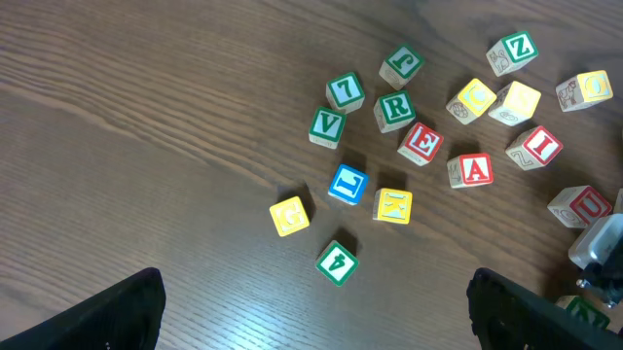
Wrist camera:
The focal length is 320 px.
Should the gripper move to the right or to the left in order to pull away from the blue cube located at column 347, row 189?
left
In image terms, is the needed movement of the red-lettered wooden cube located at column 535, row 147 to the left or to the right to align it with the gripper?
left
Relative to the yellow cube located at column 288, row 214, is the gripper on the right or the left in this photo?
right
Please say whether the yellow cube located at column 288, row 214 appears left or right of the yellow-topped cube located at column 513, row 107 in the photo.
left
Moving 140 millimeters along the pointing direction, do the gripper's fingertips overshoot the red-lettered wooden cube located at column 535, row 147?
no
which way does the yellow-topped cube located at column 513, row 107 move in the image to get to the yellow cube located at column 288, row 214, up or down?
down
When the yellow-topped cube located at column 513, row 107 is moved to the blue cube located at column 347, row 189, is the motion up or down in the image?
down
